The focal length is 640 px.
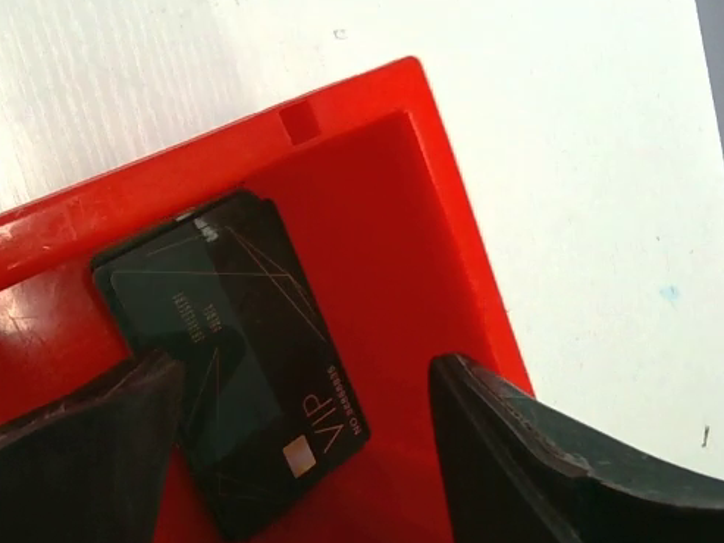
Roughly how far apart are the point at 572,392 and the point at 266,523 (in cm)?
15.8

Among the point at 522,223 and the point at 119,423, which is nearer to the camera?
the point at 119,423

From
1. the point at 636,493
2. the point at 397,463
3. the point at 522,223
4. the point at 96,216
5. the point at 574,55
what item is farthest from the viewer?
the point at 574,55

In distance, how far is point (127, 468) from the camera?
0.106 meters

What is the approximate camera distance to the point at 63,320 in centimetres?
16.2

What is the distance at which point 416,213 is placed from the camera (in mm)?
143

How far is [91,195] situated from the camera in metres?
0.097

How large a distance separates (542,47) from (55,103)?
0.666ft

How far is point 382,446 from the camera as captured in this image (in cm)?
20.3

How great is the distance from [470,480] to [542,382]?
0.170 m

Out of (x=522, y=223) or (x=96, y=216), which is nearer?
(x=96, y=216)

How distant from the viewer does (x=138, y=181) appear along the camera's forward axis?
10.2 cm

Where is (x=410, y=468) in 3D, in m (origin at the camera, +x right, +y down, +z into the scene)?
(0.014, 0.059, 0.191)

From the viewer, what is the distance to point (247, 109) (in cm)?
19.7

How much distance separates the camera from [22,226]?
0.092 meters

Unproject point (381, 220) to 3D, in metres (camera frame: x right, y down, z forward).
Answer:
(0.004, -0.012, 0.154)

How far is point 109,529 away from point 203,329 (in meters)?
0.084

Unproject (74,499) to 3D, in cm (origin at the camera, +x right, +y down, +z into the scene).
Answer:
(-3.9, 3.1, 8.2)

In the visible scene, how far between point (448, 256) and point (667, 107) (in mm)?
249

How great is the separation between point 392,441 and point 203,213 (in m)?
0.091

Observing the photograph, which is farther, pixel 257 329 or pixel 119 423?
pixel 257 329

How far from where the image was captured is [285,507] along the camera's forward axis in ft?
0.631

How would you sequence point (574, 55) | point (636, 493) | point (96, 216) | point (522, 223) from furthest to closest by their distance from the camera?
point (574, 55) > point (522, 223) > point (96, 216) > point (636, 493)
